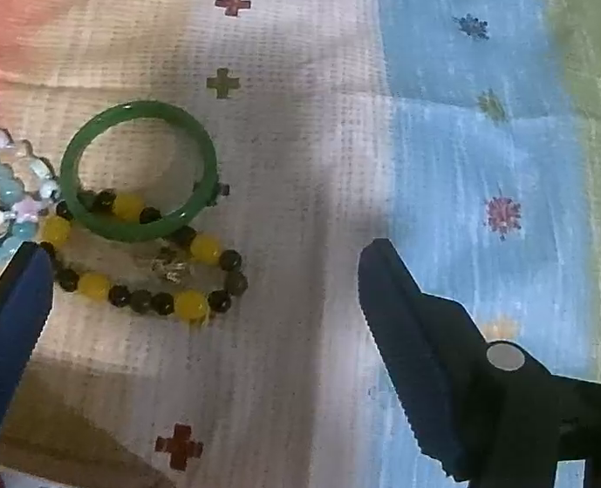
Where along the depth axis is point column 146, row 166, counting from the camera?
239 mm

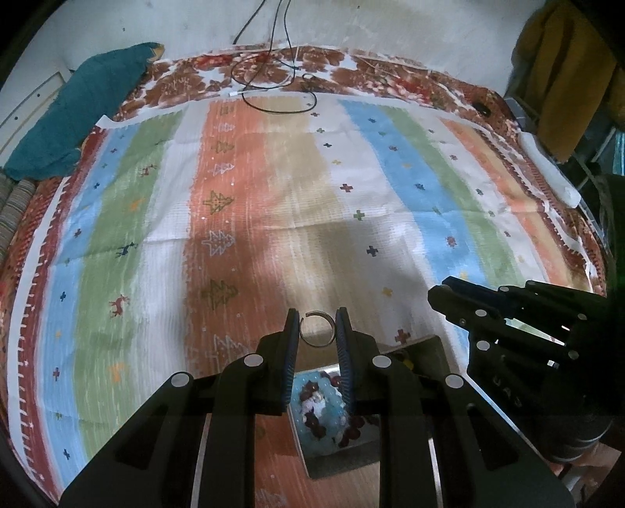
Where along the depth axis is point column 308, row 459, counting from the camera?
167 mm

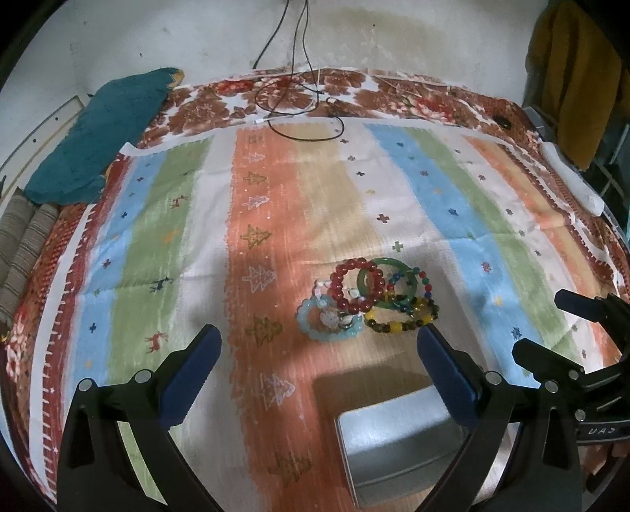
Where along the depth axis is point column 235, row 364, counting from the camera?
222 mm

